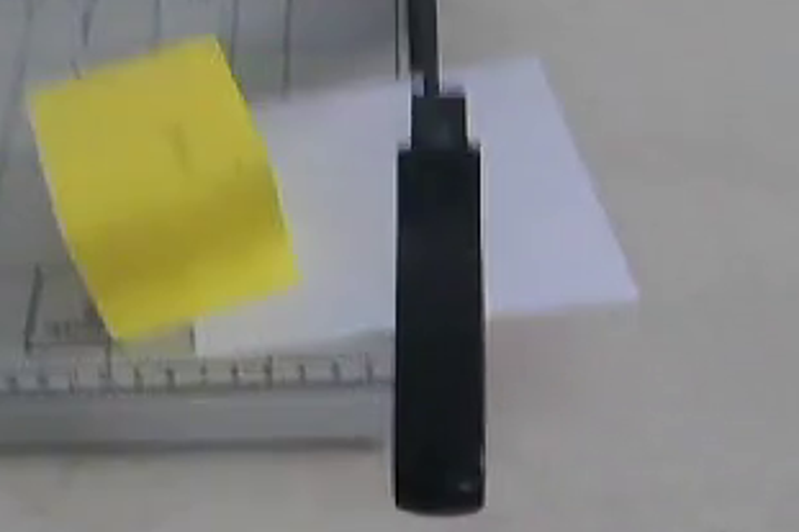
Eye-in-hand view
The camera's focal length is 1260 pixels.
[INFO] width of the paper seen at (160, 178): 59 millimeters.
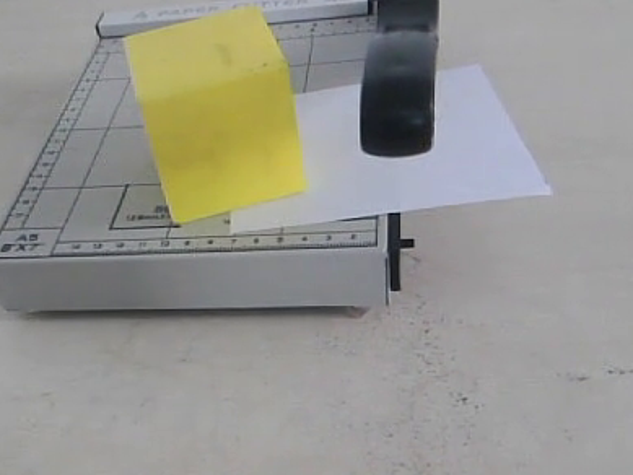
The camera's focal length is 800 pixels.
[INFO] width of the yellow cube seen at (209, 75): 59 millimeters.
